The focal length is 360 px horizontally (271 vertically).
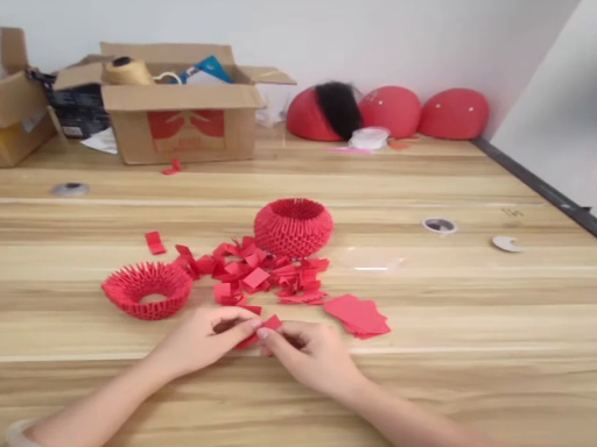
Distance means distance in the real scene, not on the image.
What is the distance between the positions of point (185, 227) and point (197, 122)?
29.3 centimetres

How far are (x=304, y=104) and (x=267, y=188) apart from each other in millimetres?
344

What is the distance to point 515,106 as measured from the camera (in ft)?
3.155

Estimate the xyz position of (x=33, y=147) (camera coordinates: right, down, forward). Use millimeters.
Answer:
(-549, -200, 781)

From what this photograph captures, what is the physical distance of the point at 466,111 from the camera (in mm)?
983

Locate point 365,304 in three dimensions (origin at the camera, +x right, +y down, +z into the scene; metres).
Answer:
(0.082, 0.131, 0.428)

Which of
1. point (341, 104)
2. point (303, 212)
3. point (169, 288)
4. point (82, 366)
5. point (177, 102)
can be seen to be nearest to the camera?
point (82, 366)

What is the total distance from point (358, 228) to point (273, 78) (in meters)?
0.408

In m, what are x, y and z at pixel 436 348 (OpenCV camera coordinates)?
(0.152, 0.182, 0.377)

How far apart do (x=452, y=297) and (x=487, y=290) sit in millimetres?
56

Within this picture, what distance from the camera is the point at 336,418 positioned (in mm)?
284

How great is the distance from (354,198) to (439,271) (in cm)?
25.8

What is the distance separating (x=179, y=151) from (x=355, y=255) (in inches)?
17.86

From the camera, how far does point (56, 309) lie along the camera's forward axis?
37.9 cm

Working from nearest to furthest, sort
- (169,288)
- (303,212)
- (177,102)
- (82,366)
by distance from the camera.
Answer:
(82,366) → (169,288) → (303,212) → (177,102)

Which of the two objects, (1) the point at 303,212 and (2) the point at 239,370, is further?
(1) the point at 303,212

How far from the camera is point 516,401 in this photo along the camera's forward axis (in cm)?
32.0

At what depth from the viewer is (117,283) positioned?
0.384 metres

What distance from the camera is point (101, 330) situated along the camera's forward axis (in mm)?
360

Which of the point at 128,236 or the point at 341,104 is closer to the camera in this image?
the point at 128,236

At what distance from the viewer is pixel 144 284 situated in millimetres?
406

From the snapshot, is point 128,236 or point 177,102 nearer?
point 128,236

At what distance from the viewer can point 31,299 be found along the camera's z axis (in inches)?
15.33
